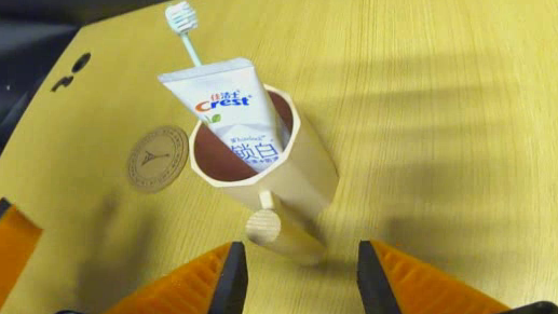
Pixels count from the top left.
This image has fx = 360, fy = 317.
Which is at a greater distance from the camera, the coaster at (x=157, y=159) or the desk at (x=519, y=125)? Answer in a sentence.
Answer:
The more distant is the coaster.
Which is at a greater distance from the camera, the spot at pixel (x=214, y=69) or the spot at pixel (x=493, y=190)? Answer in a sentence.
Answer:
The more distant is the spot at pixel (x=493, y=190).
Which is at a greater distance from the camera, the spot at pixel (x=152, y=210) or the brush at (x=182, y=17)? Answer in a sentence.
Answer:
The more distant is the spot at pixel (x=152, y=210).
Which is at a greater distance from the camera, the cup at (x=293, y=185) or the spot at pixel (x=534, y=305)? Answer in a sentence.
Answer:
The more distant is the cup at (x=293, y=185).
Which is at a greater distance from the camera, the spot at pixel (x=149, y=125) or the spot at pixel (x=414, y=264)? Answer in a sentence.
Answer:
The more distant is the spot at pixel (x=149, y=125).
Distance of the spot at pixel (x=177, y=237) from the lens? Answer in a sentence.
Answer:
It's roughly 319 mm from the lens.
